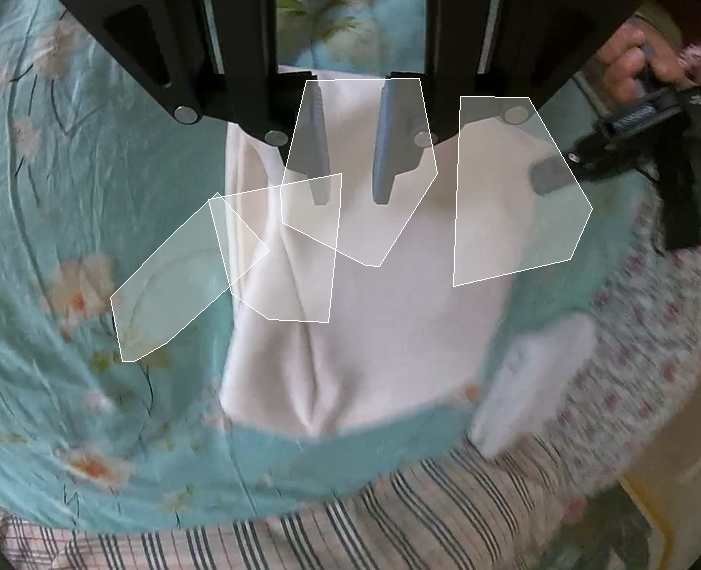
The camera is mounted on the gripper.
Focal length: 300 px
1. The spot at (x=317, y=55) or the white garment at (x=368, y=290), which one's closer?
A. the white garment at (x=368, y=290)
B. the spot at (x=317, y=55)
B.
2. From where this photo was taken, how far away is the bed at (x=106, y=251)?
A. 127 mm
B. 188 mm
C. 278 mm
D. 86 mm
A.
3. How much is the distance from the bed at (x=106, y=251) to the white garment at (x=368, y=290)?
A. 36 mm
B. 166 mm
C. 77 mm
B.
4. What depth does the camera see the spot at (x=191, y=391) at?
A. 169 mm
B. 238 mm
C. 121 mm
B.
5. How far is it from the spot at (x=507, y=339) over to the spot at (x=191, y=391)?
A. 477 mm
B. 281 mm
A.
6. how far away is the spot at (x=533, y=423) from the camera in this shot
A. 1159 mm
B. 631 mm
B.
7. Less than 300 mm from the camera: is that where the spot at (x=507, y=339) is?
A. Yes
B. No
B.
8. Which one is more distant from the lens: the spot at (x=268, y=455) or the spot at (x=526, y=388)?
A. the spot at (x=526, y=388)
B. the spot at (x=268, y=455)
A.
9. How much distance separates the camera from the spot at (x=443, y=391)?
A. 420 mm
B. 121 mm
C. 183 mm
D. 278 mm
D.
